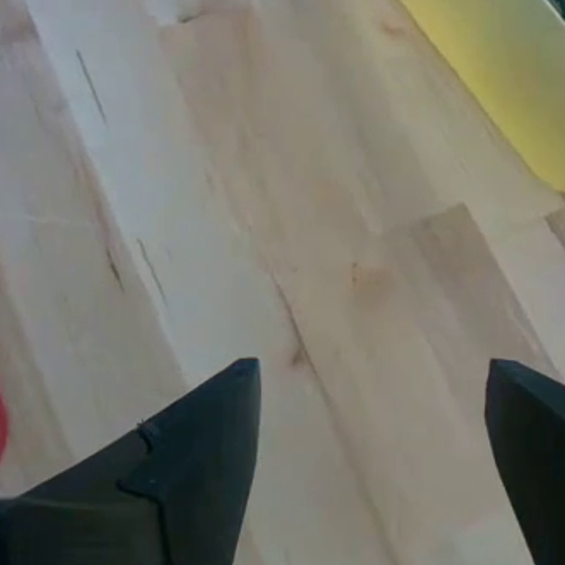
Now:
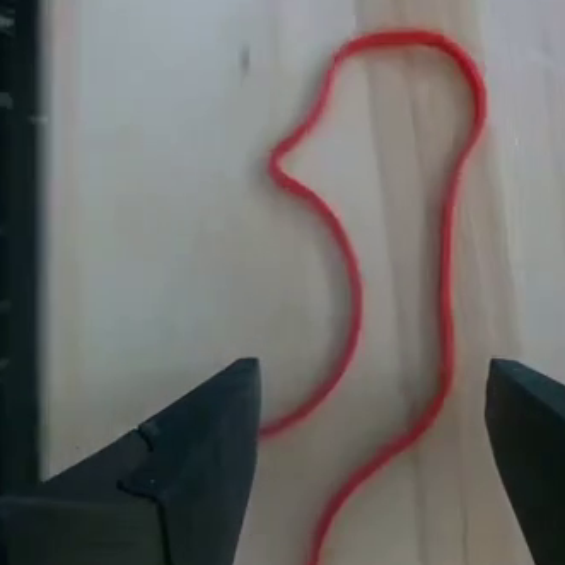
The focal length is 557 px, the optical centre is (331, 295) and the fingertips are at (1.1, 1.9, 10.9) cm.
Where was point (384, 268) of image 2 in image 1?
out of view
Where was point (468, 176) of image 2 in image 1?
out of view
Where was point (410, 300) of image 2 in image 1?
out of view
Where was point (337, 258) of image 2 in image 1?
out of view
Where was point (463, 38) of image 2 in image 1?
out of view
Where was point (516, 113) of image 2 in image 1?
[15, 257]
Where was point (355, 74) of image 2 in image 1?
out of view
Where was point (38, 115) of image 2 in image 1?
out of view
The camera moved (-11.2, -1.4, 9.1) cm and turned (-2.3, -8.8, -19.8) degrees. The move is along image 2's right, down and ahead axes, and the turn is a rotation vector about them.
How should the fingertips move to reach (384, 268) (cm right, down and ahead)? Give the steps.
Match in image 1: out of view, so can't triangulate
Estimated depth ≈ 11.6 cm
Right of the camera = (x - centre x) * depth / focal length = (384 - 331) * 11.6 / 557 = 1.1 cm
Down from the camera = (y - centre y) * depth / focal length = (268 - 295) * 11.6 / 557 = -0.6 cm
Offset = (right, down, depth) - fingertips = (1.1, -0.6, 11.6) - (1.1, 1.9, 10.9) = (0.0, -2.5, 0.7) cm
Is that point where the fingertips would close? no
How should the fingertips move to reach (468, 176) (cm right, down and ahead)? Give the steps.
Match in image 1: out of view, so can't triangulate
Estimated depth ≈ 12.1 cm
Right of the camera = (x - centre x) * depth / focal length = (468 - 331) * 12.1 / 557 = 3.0 cm
Down from the camera = (y - centre y) * depth / focal length = (176 - 295) * 12.1 / 557 = -2.6 cm
Offset = (right, down, depth) - fingertips = (3.0, -2.6, 12.1) - (1.1, 1.9, 10.9) = (1.9, -4.5, 1.2) cm
Is that point where the fingertips would close? no
